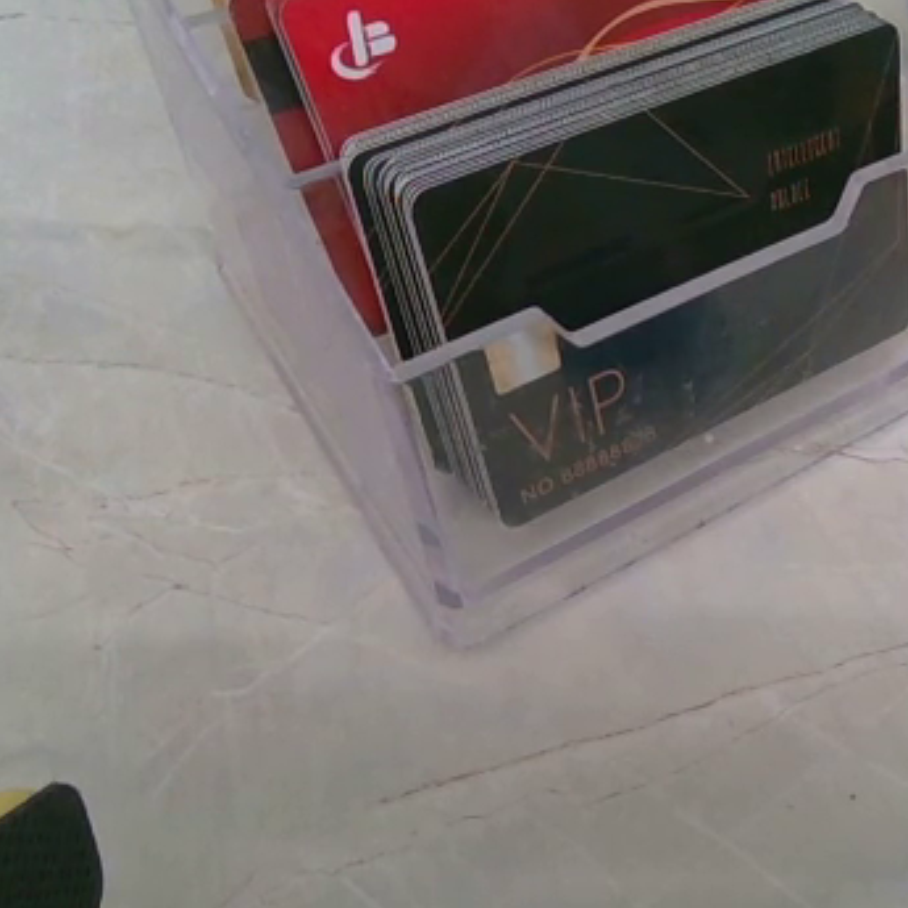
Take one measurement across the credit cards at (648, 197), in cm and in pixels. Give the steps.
True size ≈ 6.0 cm
Opposite edges: (601, 58), (724, 422)
Size in pixels = √((724 − 601)² + (422 − 58)²) = 384 px
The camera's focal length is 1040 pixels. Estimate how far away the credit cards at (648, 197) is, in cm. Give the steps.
Depth = focal length × true size ÷ size in pixels = 1040 × 6.0 ÷ 384 = 16.2 cm
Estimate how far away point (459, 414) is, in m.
0.14
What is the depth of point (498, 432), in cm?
14.9
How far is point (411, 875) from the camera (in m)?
0.14
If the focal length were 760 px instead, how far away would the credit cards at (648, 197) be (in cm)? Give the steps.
Depth = focal length × true size ÷ size in pixels = 760 × 6.0 ÷ 384 = 11.9 cm
